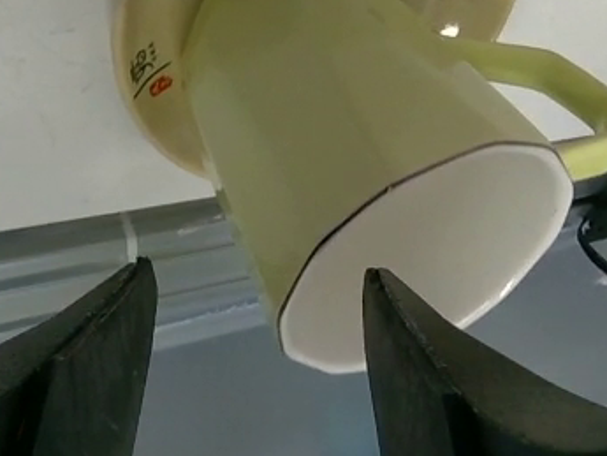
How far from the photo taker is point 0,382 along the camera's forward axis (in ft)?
0.275

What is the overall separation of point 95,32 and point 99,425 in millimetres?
148

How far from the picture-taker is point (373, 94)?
0.162m

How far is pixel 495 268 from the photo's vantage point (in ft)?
0.653

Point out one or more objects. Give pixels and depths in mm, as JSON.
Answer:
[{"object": "cup", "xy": [375, 155], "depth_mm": 149}]

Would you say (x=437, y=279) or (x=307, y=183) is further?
(x=437, y=279)

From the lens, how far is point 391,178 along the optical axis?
14.4 cm

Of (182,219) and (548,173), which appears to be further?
(182,219)

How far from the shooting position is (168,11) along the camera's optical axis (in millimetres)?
215

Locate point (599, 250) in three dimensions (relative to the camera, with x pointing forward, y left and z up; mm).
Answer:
(507, -215, -16)

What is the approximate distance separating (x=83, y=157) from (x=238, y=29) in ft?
0.295

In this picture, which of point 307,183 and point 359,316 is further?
point 359,316

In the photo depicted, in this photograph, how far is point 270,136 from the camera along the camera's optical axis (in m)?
0.170

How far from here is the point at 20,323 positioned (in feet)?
0.997

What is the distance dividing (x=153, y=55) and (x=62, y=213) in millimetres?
83

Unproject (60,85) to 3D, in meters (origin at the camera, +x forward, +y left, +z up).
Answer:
(0.226, 0.081, 0.048)

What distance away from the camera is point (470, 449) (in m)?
0.067

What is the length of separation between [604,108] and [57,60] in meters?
0.168
